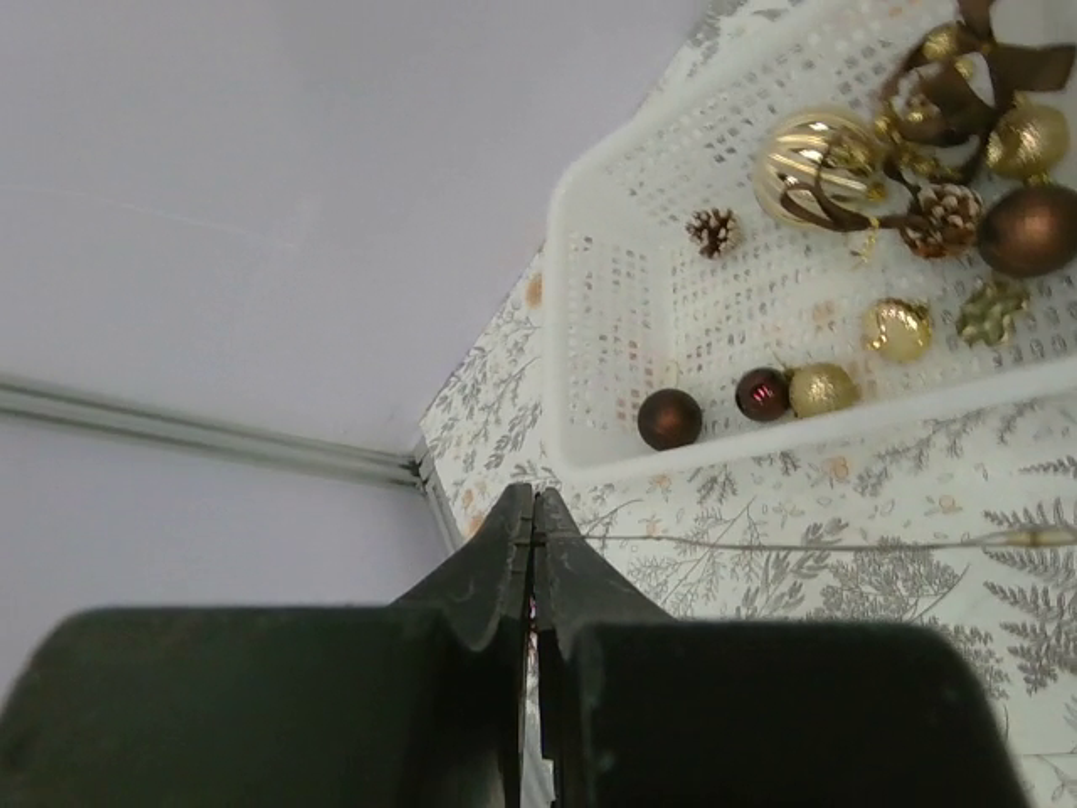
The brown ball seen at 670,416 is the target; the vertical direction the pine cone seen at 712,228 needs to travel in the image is down.
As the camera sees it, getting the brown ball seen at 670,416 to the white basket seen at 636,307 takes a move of 13 mm to the left, 90 mm up and 77 mm forward.
